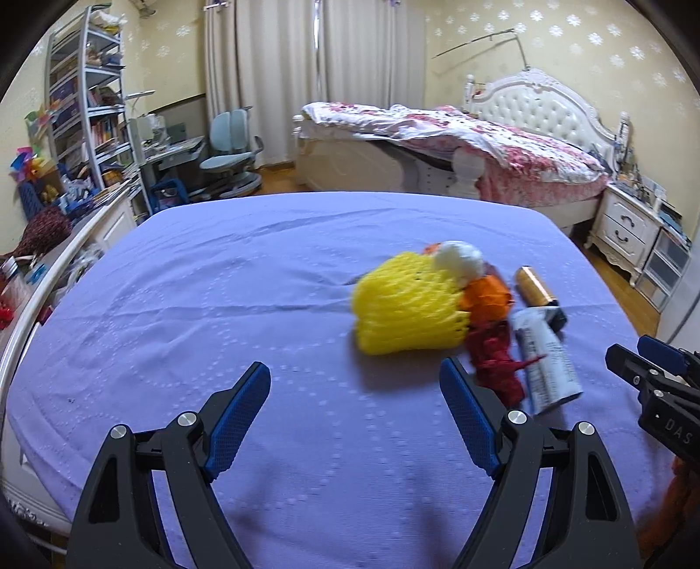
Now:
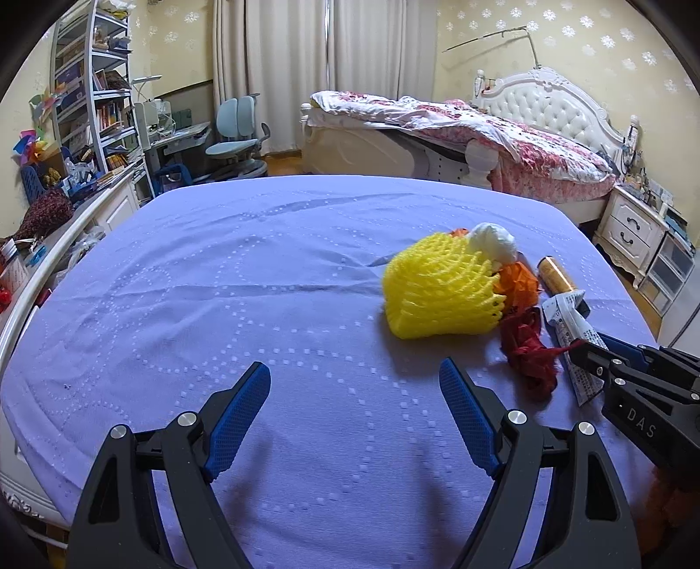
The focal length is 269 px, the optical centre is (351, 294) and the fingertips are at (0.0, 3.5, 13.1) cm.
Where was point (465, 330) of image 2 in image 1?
[431, 346]
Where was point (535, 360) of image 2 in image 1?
[498, 374]
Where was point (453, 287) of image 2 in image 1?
[413, 306]
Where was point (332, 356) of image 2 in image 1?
[305, 371]
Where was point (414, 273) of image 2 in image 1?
[375, 295]
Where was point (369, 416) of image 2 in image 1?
[336, 427]
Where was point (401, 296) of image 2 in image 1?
[365, 316]
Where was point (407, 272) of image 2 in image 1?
[368, 294]
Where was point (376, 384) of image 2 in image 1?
[344, 397]
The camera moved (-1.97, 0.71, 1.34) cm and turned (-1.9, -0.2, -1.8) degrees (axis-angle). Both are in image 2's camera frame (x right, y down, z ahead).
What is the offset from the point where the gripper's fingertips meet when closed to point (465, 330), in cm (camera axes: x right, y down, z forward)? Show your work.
Match in image 1: (431, 346)
Lens distortion: too large to triangulate
Depth by eye ~ 15.3 cm
Right of the camera ~ 6.9 cm
Down from the camera ~ 2.2 cm
From the fingertips = (right, down, depth) - fingertips = (6.9, 2.2, 15.3) - (0.0, 3.5, 13.1) = (6.9, -1.3, 2.2) cm
Between the fingers? no
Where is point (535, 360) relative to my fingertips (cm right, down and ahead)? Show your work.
Match in image 1: (498, 374)
Lens distortion: too large to triangulate
Depth by eye ~ 13.0 cm
Right of the camera ~ 11.0 cm
Down from the camera ~ 4.0 cm
From the fingertips = (right, down, depth) - fingertips = (11.0, 4.0, 13.0) - (0.0, 3.5, 13.1) = (11.0, 0.5, -0.1) cm
Between the fingers? no
